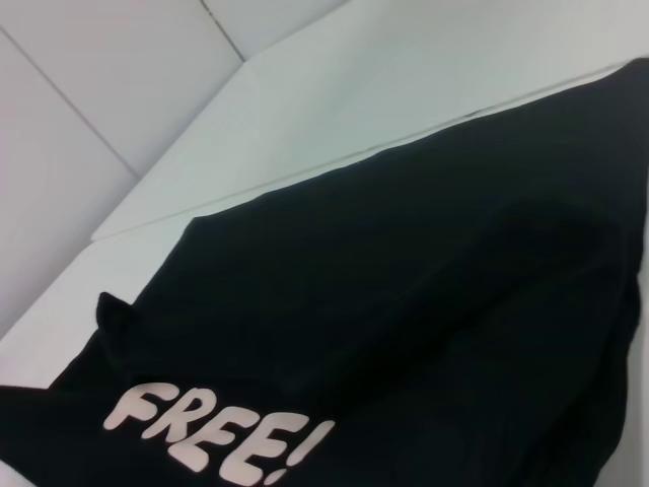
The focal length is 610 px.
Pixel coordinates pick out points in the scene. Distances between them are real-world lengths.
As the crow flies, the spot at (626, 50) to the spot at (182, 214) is 56.4 cm.
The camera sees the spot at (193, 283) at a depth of 60.1 cm.
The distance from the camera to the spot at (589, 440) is 26.7 cm.
